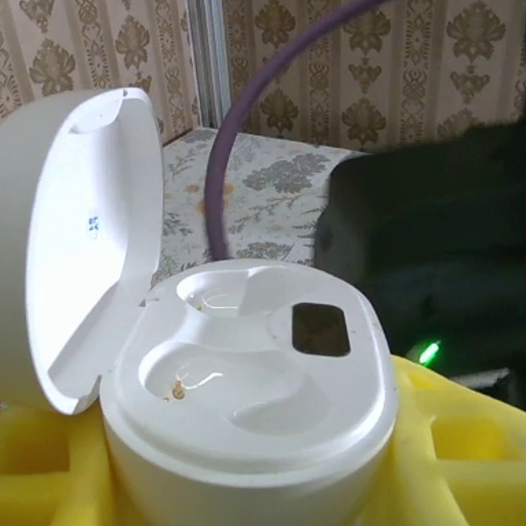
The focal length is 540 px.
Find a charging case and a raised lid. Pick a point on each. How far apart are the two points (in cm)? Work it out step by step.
Charging case: pixel (247, 395), depth: about 6.7 cm
Raised lid: pixel (63, 254), depth: about 7.9 cm
Gap in the image plane: about 3.2 cm
Depth gap = 7.9 - 6.7 = 1.2 cm
Total distance = sqrt(gap in the image plane^2 + depth gap^2) = sqrt(3.2^2 + 1.2^2) = 3.4 cm
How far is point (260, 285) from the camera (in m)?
0.097
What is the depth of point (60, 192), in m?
0.079
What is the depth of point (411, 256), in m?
0.138
